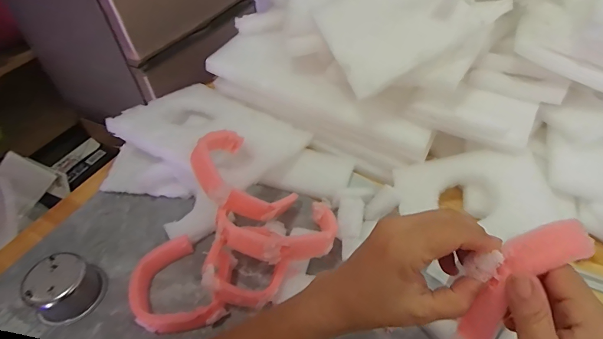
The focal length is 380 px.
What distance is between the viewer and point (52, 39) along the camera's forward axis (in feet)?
3.685

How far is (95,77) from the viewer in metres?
1.235

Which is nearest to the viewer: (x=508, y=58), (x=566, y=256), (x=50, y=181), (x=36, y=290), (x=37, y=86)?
(x=566, y=256)

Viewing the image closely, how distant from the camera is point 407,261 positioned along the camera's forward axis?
22.5 centimetres

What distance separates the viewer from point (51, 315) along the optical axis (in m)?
0.480

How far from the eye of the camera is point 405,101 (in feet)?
1.857

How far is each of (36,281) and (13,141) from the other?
98.4cm

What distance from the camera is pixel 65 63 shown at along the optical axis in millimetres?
1191

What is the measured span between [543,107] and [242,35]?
0.499 metres

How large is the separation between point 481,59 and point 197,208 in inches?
19.01

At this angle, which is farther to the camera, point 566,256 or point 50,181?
point 50,181

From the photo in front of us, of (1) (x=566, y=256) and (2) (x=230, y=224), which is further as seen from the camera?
(2) (x=230, y=224)

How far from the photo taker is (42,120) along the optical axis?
128.0 cm

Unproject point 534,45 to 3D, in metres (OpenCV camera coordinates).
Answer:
(0.326, -0.173, 0.497)

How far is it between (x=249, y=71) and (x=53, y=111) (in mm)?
960

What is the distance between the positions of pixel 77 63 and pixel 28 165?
0.343m

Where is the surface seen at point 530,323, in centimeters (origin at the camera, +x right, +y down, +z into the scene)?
(12.8, 8.6, 20.0)

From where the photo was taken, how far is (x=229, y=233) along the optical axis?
0.458 metres

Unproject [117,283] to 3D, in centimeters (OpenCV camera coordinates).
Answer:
(-23.4, 14.6, 51.0)

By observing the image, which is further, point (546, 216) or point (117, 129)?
point (117, 129)

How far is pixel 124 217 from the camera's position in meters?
0.579

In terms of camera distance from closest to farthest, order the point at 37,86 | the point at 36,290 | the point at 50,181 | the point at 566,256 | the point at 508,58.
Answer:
1. the point at 566,256
2. the point at 36,290
3. the point at 508,58
4. the point at 50,181
5. the point at 37,86

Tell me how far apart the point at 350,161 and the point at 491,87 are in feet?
0.808
